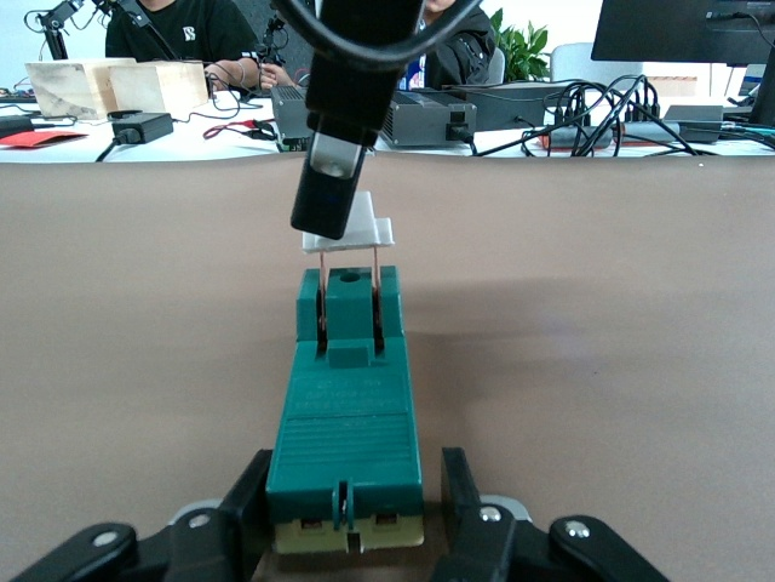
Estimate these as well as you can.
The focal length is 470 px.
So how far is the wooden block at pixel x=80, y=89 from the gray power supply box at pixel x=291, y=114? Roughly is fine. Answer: ~49 centimetres
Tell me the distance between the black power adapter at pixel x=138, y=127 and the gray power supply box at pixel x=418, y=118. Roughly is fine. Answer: ~40 centimetres
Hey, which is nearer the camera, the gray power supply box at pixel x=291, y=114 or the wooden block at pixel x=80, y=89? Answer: The gray power supply box
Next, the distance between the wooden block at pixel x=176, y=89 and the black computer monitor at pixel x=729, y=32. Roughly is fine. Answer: ~98 centimetres
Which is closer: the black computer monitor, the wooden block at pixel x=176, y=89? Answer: The black computer monitor
